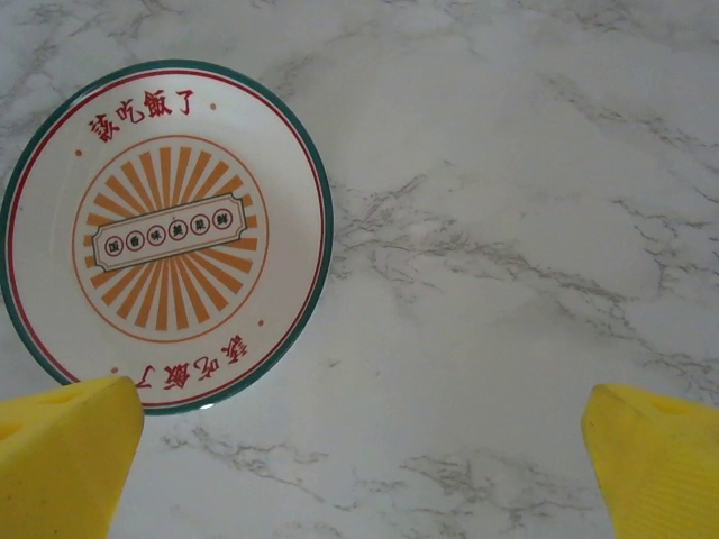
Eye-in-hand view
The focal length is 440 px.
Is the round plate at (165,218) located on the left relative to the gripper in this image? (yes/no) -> Yes
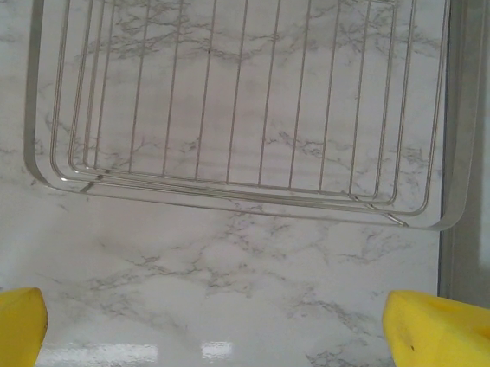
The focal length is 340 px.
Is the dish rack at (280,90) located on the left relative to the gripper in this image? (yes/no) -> No
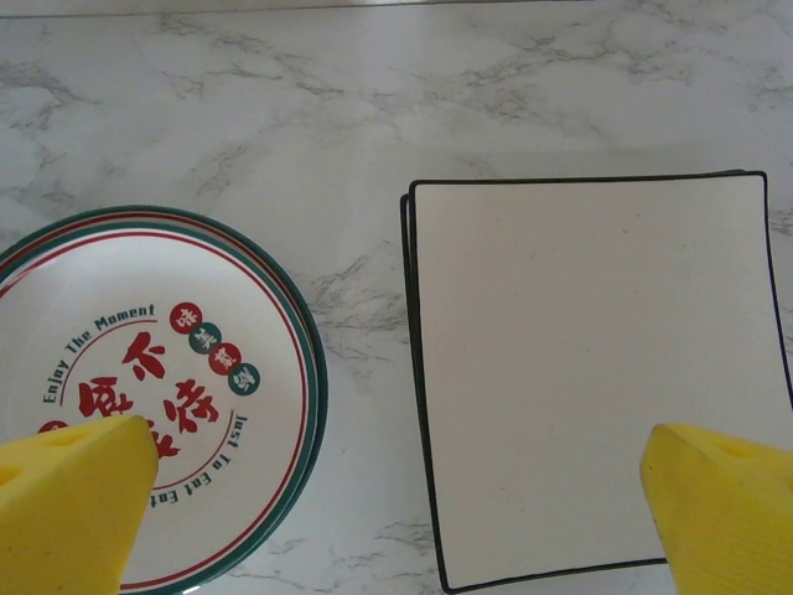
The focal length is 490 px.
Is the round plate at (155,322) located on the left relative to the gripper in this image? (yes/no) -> Yes
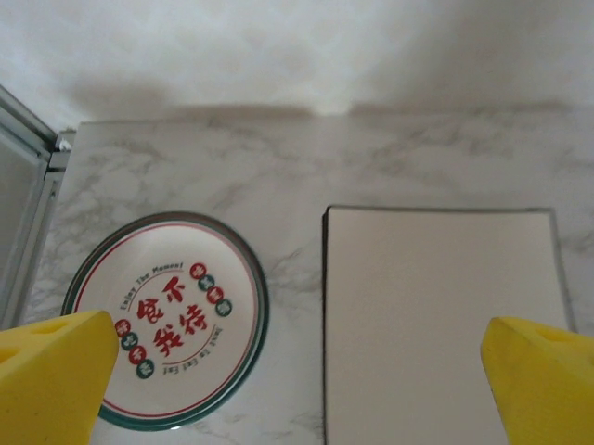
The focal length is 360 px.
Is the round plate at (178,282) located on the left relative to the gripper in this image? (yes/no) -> Yes
